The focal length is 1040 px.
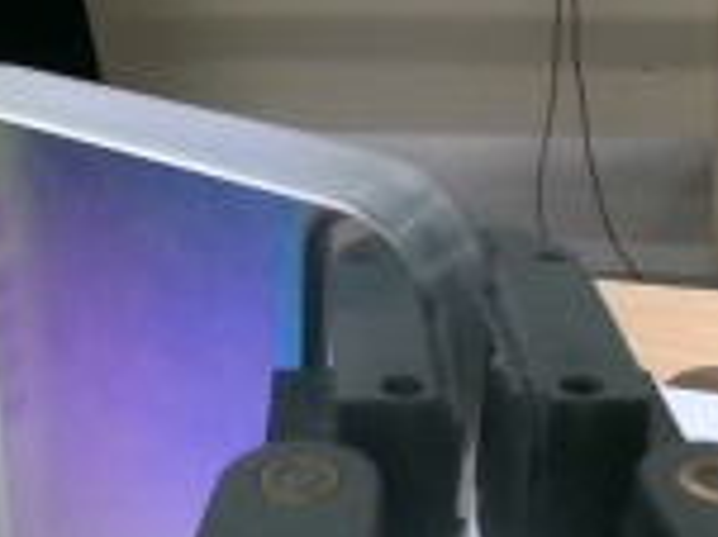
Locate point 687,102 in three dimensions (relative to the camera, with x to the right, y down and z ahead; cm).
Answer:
(47.7, -24.2, 149.8)

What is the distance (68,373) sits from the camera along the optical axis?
0.132 meters

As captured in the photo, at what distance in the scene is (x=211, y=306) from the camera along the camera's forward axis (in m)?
0.110

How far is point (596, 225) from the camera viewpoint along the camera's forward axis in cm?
168.5

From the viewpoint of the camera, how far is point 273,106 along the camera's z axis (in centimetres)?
171.9

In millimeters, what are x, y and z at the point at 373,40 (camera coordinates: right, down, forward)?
(22, -353, 1593)

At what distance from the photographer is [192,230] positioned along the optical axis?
4.14 inches

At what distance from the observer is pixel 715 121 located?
4.922ft

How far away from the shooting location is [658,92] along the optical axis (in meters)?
1.502

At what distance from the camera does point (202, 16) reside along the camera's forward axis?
166.8cm

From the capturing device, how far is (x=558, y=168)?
5.384 feet

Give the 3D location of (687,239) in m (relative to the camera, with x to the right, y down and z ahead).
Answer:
(0.526, -0.046, 1.658)
